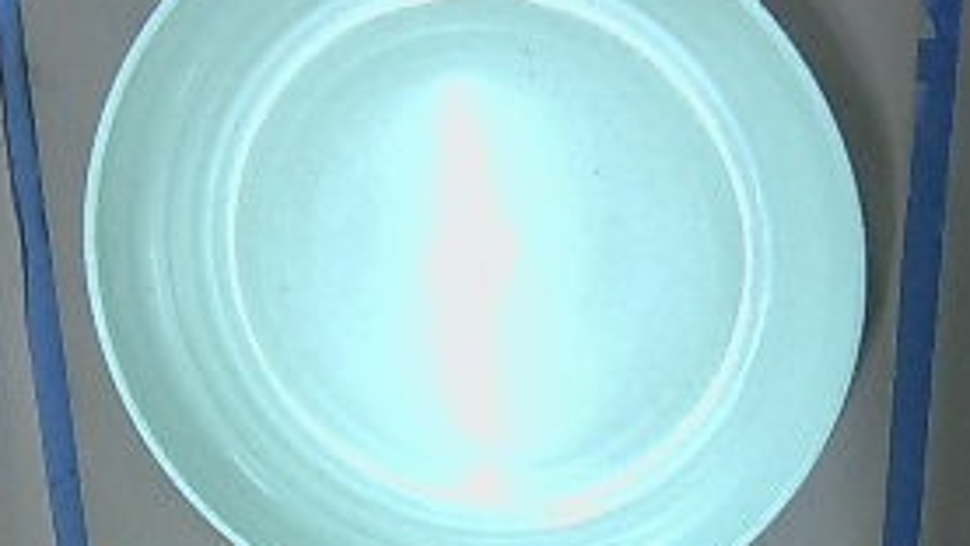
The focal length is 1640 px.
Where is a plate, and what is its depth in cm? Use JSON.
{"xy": [481, 239], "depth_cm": 42.1}
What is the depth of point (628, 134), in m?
0.41
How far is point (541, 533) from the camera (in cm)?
44.2
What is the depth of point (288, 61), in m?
0.41
